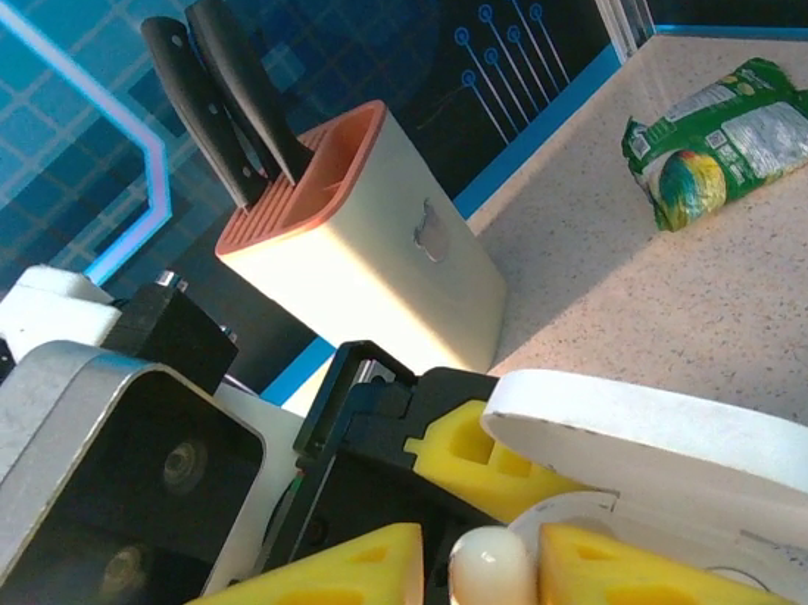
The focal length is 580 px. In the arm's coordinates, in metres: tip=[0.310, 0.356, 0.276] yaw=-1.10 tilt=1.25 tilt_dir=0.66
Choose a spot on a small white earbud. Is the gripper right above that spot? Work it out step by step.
Small white earbud: at (498, 568)
Where the gripper would land: (481, 554)
Error right in the image ≈ 0.004 m
Error up in the image ≈ -0.005 m
Image right, in the arm's axes = (cos(yaw), sin(yaw)) = (cos(-1.10), sin(-1.10)) = (0.454, -0.891)
Image up, in the arm's axes = (-sin(yaw), cos(yaw)) = (0.891, 0.454)
Move = error right * image right + error up * image up = 0.004 * (0.454, -0.891) + (-0.005) * (0.891, 0.454) = (-0.003, -0.006) m
Target = tip + move = (0.310, 0.356) + (-0.003, -0.006) = (0.307, 0.350) m
Distance to move = sqrt((-0.003)^2 + (-0.006)^2) = 0.007 m
Lined up (within 0.02 m)? 0.007 < 0.02, so yes
